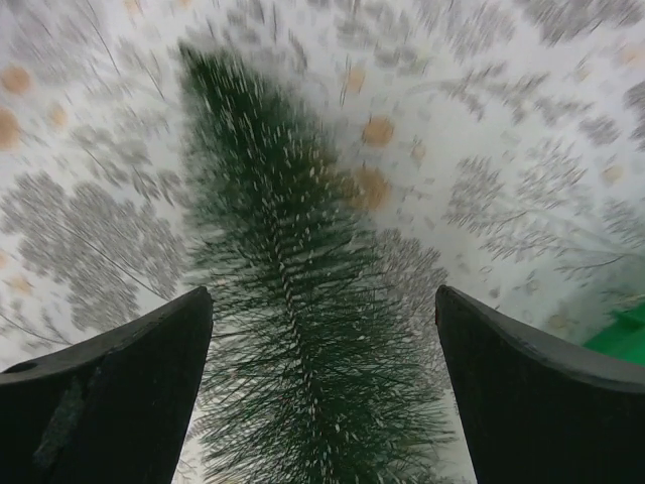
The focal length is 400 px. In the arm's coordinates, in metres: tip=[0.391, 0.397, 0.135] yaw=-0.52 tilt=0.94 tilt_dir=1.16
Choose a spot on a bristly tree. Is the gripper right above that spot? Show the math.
Bristly tree: pixel (316, 397)
Spot straight below the gripper: (350, 286)
Gap right in the picture ≈ -0.024 m
Gap up in the picture ≈ -0.075 m
Picture right, in the arm's axes = (cos(yaw), sin(yaw)) = (cos(-0.52), sin(-0.52)) = (0.868, -0.497)
Picture up, in the arm's axes = (-sin(yaw), cos(yaw)) = (0.497, 0.868)
Move = gap right × picture right + gap up × picture up = -0.024 × (0.868, -0.497) + (-0.075) × (0.497, 0.868) = (-0.058, -0.053) m
Goal = tip + move = (0.391, 0.397) + (-0.058, -0.053) = (0.333, 0.344) m
Length of the move = √((-0.058)² + (-0.053)²) = 0.079 m
Lined up (within 0.02 m)? 0.079 ≥ 0.02, so no
